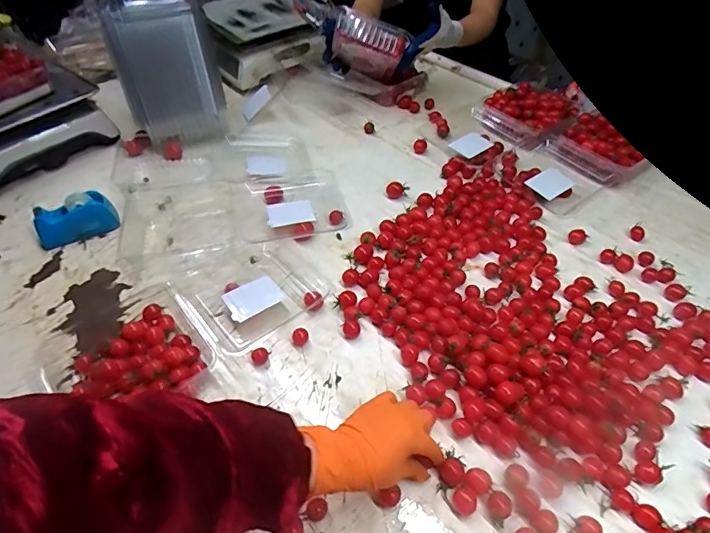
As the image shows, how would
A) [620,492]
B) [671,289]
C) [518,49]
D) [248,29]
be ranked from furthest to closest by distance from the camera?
[518,49] > [248,29] > [671,289] > [620,492]

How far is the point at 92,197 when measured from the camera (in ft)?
2.460

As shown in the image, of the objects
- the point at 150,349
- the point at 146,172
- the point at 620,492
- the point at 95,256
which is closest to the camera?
the point at 620,492

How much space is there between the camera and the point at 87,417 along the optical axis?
278mm

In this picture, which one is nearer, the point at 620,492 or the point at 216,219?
the point at 620,492

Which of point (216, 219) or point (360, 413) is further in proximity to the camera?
point (216, 219)

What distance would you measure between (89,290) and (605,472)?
0.730 metres

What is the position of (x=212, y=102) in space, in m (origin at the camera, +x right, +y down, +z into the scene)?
(-0.269, -0.310, 0.860)

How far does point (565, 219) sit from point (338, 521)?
582 mm

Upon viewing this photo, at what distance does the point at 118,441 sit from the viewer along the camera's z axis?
11.23 inches

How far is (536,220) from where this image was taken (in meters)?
0.759

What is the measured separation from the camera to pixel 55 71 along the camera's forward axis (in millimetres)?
863

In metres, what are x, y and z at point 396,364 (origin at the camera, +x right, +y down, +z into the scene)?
(0.055, 0.129, 0.600)

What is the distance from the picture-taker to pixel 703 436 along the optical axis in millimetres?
523

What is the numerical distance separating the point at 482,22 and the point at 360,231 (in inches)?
28.39

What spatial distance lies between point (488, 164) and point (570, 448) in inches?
20.37

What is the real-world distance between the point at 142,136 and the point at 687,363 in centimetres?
94.8

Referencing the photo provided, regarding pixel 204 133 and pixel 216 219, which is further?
pixel 204 133

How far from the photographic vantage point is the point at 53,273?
714 millimetres

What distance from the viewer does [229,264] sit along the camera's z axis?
708mm

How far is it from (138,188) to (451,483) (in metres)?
0.647

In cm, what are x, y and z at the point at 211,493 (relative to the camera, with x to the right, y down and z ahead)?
(-10.3, 16.4, 33.2)

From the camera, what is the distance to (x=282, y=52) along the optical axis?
991 mm
